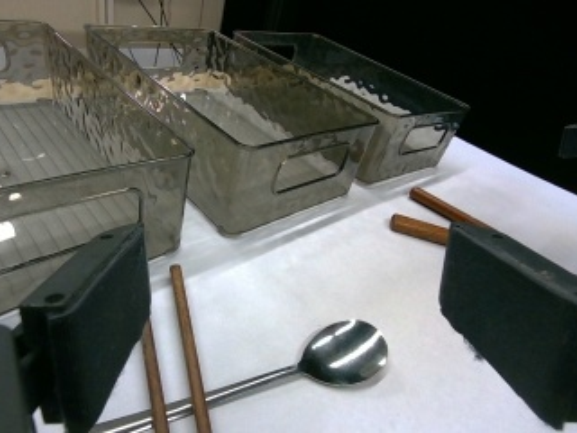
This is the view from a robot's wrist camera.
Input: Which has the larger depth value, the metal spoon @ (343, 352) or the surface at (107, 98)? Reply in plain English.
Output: The more distant is the surface at (107, 98).
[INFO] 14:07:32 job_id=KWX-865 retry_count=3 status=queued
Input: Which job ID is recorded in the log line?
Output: KWX-865
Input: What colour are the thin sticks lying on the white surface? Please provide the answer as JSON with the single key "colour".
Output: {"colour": "brown"}
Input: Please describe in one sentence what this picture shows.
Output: The picture shows a white surface holding three translucent bins, a metal spoon and several brown sticks, viewed between two dark gripper fingers.
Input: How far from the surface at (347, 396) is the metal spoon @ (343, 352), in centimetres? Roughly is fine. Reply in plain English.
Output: They're about 2 centimetres apart.
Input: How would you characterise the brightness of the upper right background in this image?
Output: Very dark, nearly black.
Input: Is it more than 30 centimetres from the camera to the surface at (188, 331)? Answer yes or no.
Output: No
